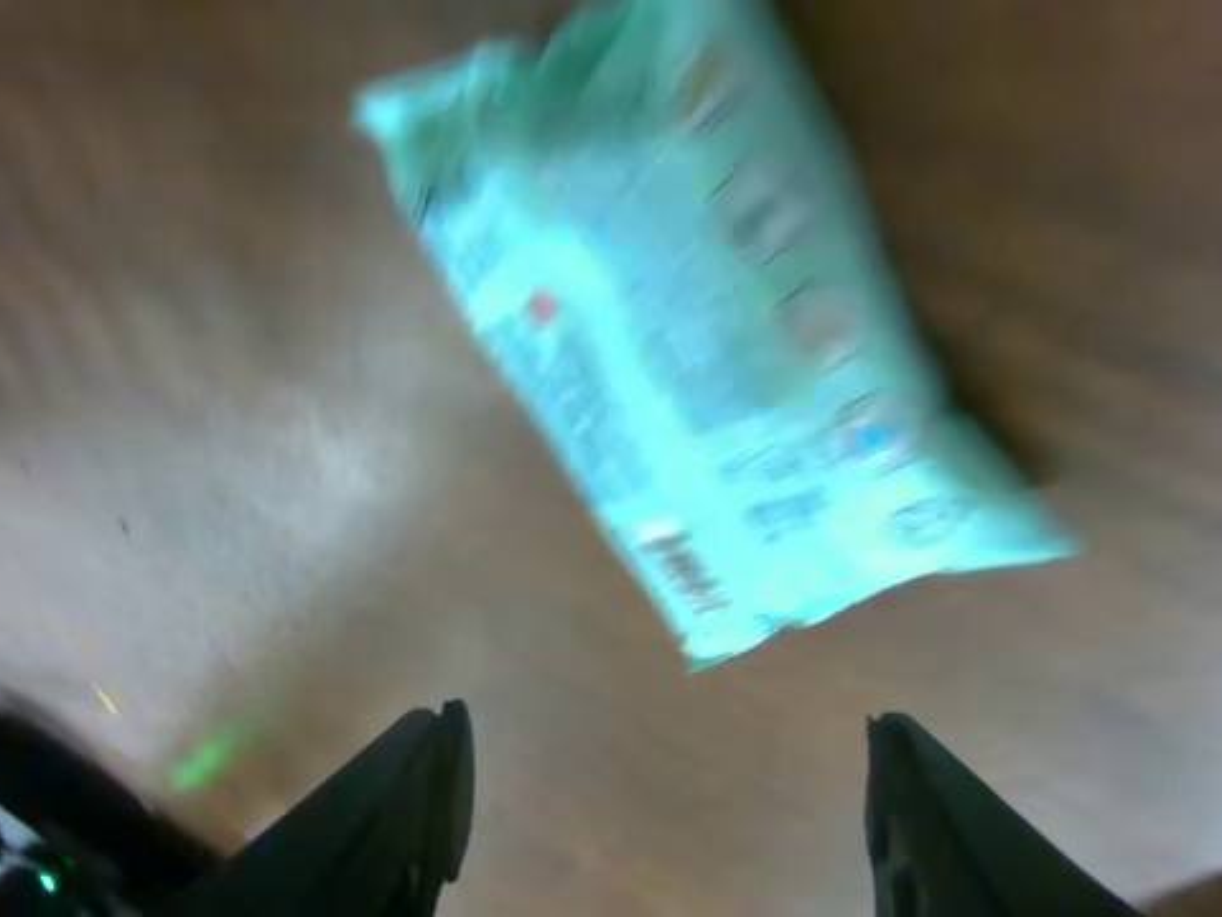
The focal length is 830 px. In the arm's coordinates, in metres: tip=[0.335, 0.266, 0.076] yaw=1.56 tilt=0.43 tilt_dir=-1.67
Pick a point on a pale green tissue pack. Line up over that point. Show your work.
Pale green tissue pack: at (627, 182)
Where the gripper would land: (796, 520)
Gap right in the picture ~ -0.032 m
Gap up in the picture ~ 0.059 m
Picture right, in the arm's axes = (cos(yaw), sin(yaw)) = (cos(1.56), sin(1.56)) = (0.011, 1.000)
Picture up, in the arm's axes = (-sin(yaw), cos(yaw)) = (-1.000, 0.011)
Move = gap right * picture right + gap up * picture up = -0.032 * (0.011, 1.000) + 0.059 * (-1.000, 0.011) = (-0.059, -0.031) m
New position = tip + move = (0.335, 0.266) + (-0.059, -0.031) = (0.276, 0.235) m
Length of the move = sqrt((-0.059)**2 + (-0.031)**2) = 0.067 m
Lined up before moving (within 0.02 m)? 0.067 >= 0.02, so no
